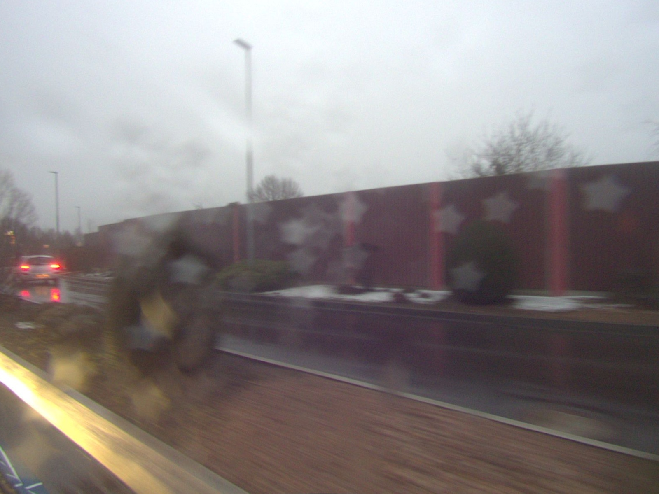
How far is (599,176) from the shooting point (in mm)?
9246

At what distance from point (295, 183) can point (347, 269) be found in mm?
61345

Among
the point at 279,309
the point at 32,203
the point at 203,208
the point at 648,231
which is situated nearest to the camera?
the point at 648,231

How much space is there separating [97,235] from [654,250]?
31.4 meters

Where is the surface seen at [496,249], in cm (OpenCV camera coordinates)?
(353, 5, 867)

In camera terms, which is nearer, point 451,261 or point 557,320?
point 557,320

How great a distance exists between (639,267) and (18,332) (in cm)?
1156

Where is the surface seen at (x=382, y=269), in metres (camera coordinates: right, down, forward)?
(1.61, 0.65, 12.48)

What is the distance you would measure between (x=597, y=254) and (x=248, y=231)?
1184 cm

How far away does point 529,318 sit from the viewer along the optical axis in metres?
7.50

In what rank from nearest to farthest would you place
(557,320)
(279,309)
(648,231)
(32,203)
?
(557,320)
(648,231)
(32,203)
(279,309)

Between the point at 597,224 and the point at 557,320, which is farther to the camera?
the point at 597,224

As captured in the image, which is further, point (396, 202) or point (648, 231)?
point (396, 202)

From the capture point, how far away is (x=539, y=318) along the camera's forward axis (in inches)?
291

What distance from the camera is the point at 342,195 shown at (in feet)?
44.0

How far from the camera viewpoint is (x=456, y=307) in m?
8.83

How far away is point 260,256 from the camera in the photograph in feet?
52.9

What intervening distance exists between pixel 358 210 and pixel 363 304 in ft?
13.8

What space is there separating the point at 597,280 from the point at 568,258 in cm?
75

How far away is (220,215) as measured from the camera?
17.8 metres

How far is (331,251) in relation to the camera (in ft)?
45.3

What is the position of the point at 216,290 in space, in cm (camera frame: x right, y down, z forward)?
(-128, 47, 465)

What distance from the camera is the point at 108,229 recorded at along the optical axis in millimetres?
27406
